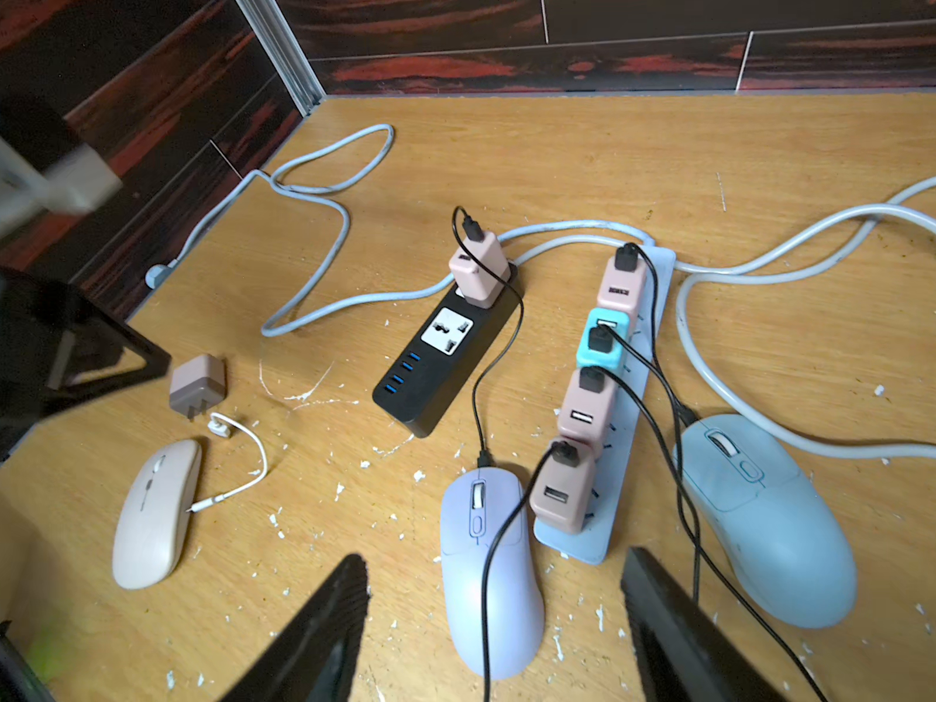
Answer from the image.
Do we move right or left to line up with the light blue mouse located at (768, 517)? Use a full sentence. In the photo, the light blue mouse located at (768, 517) is found to the right of the gripper.
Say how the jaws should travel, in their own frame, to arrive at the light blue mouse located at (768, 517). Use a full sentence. In gripper coordinates, the offset from the fingertips to the light blue mouse located at (768, 517) is 14.5 cm right, 8.1 cm down and 8.9 cm forward.
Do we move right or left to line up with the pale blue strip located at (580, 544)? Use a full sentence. In the photo, the pale blue strip located at (580, 544) is found to the right of the gripper.
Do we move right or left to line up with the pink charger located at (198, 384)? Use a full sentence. In the photo, the pink charger located at (198, 384) is found to the left of the gripper.
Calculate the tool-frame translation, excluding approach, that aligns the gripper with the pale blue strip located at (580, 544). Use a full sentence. To line the gripper up with the pale blue strip located at (580, 544) in its own frame, it should move 5.0 cm right and 11.3 cm down.
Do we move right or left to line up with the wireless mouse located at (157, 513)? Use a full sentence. In the photo, the wireless mouse located at (157, 513) is found to the left of the gripper.
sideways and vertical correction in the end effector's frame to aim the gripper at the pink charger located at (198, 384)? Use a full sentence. To center the pink charger located at (198, 384) on the tool axis, the gripper moves 28.0 cm left and 10.7 cm down.
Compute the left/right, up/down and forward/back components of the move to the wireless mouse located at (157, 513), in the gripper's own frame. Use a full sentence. The fingertips will meet the wireless mouse located at (157, 513) after a gripper-frame move of 27.3 cm left, 16.6 cm down and 16.4 cm forward.
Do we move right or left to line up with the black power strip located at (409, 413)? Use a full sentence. In the photo, the black power strip located at (409, 413) is found to the left of the gripper.
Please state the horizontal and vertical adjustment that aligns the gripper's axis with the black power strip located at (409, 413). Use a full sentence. To center the black power strip located at (409, 413) on the tool axis, the gripper moves 6.4 cm left and 8.7 cm down.
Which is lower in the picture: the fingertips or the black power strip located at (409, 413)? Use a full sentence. In the picture, the fingertips appear lower than the black power strip located at (409, 413).
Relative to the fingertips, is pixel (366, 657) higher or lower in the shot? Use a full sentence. In the shot, pixel (366, 657) appears lower than the fingertips.
